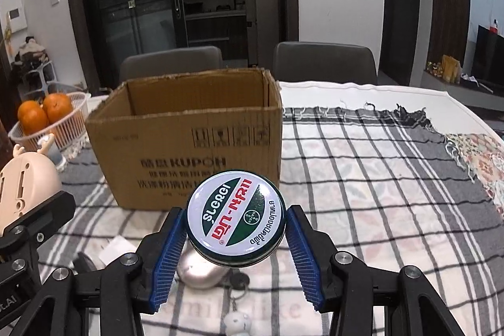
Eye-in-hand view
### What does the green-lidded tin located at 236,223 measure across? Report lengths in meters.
Something like 0.045 m.

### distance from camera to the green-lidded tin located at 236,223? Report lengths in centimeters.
It's roughly 10.5 cm from the lens.

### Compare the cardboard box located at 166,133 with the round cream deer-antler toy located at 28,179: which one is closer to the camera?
Going with the round cream deer-antler toy.

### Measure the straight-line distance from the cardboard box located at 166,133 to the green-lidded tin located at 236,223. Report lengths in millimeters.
Around 168 mm, point to point.

